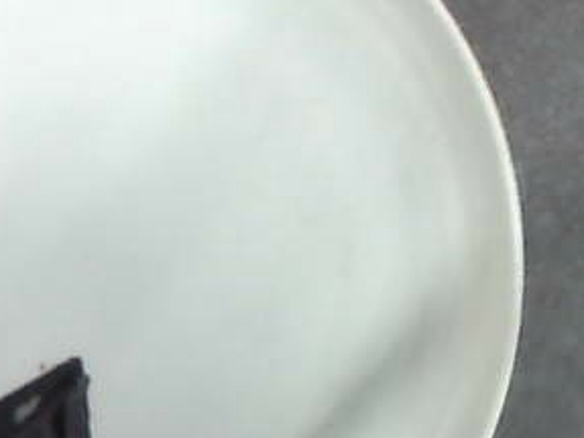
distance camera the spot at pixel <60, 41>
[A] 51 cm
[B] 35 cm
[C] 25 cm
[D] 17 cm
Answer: [C] 25 cm
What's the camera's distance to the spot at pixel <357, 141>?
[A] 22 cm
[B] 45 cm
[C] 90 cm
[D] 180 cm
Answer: [A] 22 cm
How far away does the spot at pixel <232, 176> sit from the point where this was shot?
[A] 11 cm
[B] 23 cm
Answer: [B] 23 cm
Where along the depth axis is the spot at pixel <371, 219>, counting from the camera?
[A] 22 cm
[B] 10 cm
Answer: [A] 22 cm
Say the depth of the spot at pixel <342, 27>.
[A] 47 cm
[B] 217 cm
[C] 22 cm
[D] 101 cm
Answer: [C] 22 cm
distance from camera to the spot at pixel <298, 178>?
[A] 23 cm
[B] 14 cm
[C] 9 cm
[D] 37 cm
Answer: [A] 23 cm
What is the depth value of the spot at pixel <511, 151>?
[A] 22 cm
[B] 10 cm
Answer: [A] 22 cm
